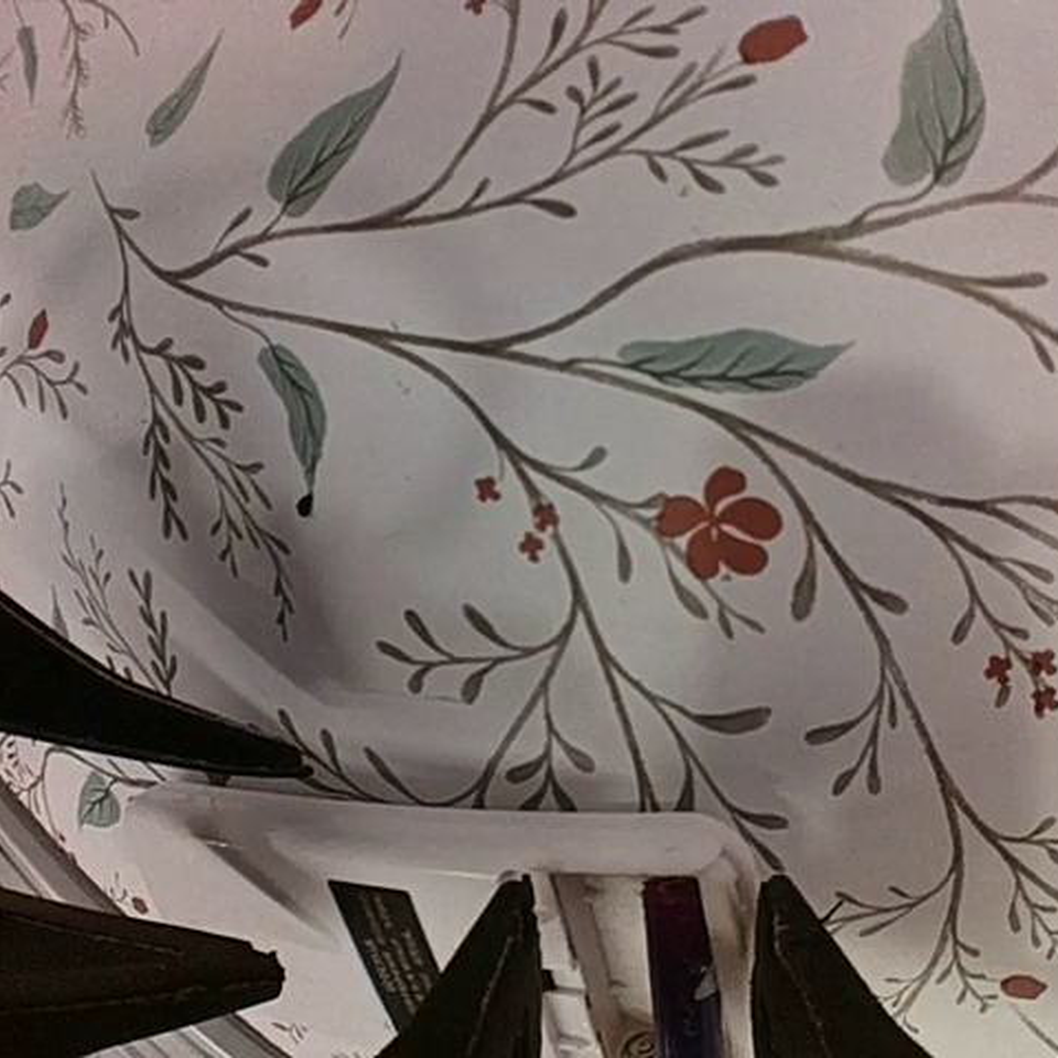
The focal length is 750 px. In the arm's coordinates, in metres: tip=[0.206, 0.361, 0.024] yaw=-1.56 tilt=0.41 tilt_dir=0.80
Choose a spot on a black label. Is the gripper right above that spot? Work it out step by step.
Black label: pixel (382, 924)
Going straight down, the gripper lands at: (644, 909)
Gap right in the image ≈ -0.044 m
Gap up in the image ≈ -0.014 m
Image right, in the arm's axes = (cos(yaw), sin(yaw)) = (cos(-1.56), sin(-1.56)) = (0.011, -1.000)
Image up, in the arm's axes = (-sin(yaw), cos(yaw)) = (1.000, 0.011)
Move = gap right × image right + gap up × image up = -0.044 × (0.011, -1.000) + (-0.014) × (1.000, 0.011) = (-0.014, 0.044) m
Target = tip + move = (0.206, 0.361) + (-0.014, 0.044) = (0.192, 0.405) m
Length of the move = √((-0.014)² + 0.044²) = 0.046 m
Lined up (within 0.02 m)? 0.046 ≥ 0.02, so no
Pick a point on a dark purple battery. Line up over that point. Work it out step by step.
Dark purple battery: pixel (686, 1001)
Going straight down, the gripper lands at: (644, 909)
Gap right in the image ≈ 0.007 m
Gap up in the image ≈ -0.014 m
Image right, in the arm's axes = (cos(yaw), sin(yaw)) = (cos(-1.56), sin(-1.56)) = (0.011, -1.000)
Image up, in the arm's axes = (-sin(yaw), cos(yaw)) = (1.000, 0.011)
Move = gap right × image right + gap up × image up = 0.007 × (0.011, -1.000) + (-0.014) × (1.000, 0.011) = (-0.014, -0.007) m
Target = tip + move = (0.206, 0.361) + (-0.014, -0.007) = (0.192, 0.354) m
Length of the move = √((-0.014)² + (-0.007)²) = 0.016 m
Already lined up (within 0.02 m)? 0.016 < 0.02, so yes
